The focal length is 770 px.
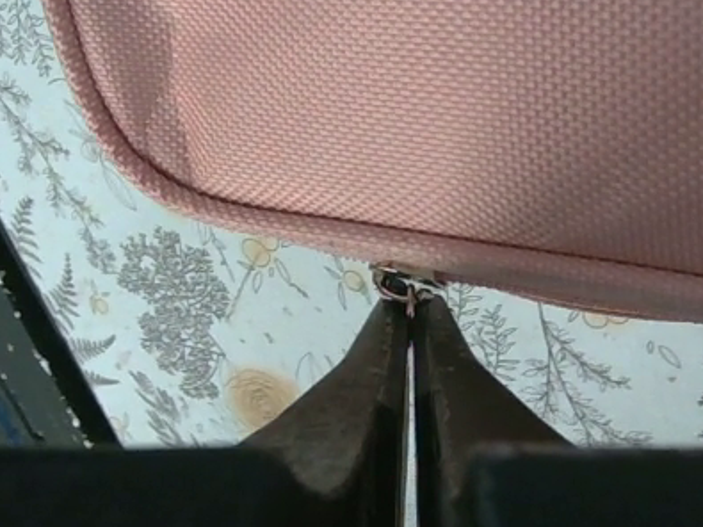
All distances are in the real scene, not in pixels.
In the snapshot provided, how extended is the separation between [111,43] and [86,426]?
323 mm

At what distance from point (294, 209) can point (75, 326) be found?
0.915 feet

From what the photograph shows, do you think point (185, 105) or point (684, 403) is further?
point (684, 403)

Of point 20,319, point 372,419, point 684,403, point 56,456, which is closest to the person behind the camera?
point 56,456

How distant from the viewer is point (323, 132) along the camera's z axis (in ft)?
0.40

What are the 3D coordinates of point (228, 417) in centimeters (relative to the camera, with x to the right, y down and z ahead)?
(-5.4, 6.8, 35.5)

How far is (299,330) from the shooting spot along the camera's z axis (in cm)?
30.7

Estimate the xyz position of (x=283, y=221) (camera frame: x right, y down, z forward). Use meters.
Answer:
(-0.011, -0.007, 0.131)

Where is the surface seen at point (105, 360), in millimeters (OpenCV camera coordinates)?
(-116, 45, 380)

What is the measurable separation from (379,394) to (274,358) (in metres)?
0.23

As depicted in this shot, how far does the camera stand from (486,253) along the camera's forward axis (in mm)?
116

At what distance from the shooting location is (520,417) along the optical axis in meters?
0.09

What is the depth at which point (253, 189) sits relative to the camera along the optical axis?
13.4 centimetres

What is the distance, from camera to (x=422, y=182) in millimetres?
117

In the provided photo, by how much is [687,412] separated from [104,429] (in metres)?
0.29

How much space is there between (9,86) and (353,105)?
25.3 centimetres

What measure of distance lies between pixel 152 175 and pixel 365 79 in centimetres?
4.7

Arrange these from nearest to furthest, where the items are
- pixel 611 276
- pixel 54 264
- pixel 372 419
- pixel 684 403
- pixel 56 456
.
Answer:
pixel 56 456 < pixel 372 419 < pixel 611 276 < pixel 684 403 < pixel 54 264

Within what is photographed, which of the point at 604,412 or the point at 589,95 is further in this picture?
the point at 604,412

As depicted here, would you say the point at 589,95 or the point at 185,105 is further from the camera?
the point at 185,105

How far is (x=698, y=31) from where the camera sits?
3.67 inches

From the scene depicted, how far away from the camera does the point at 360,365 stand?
0.11 meters

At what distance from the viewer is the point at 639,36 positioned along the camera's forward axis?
9.6cm
